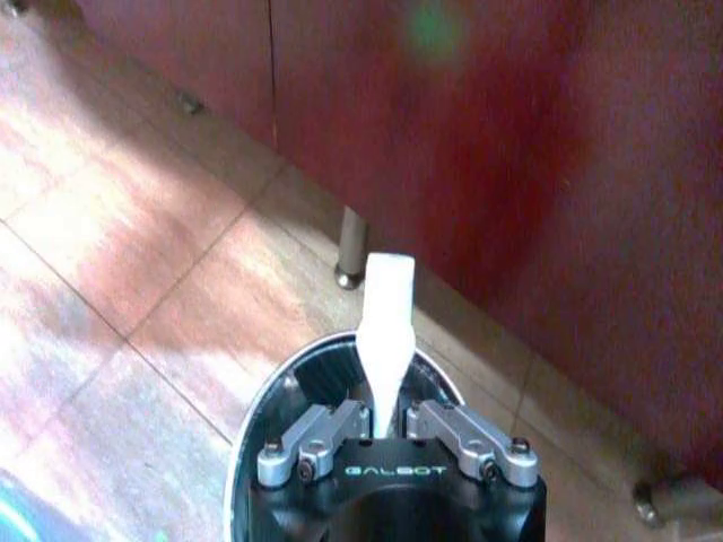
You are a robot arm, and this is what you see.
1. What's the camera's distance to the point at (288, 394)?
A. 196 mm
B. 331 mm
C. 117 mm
B
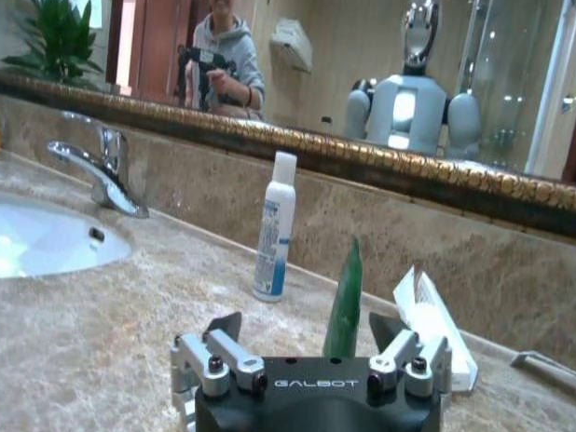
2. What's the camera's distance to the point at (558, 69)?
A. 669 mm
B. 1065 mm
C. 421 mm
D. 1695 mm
D
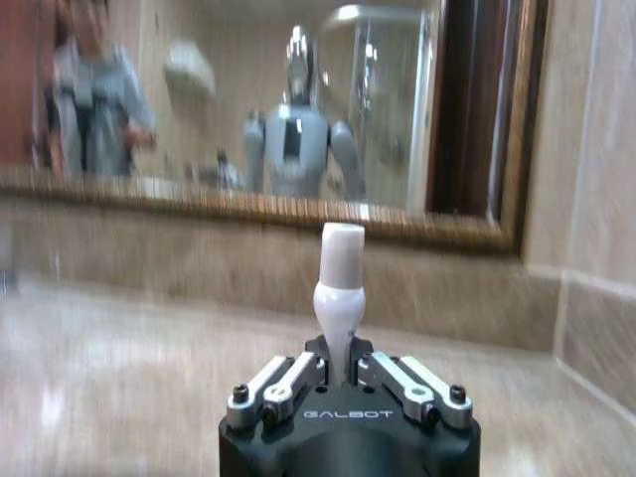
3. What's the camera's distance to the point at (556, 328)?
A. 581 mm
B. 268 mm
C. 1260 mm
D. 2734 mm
A
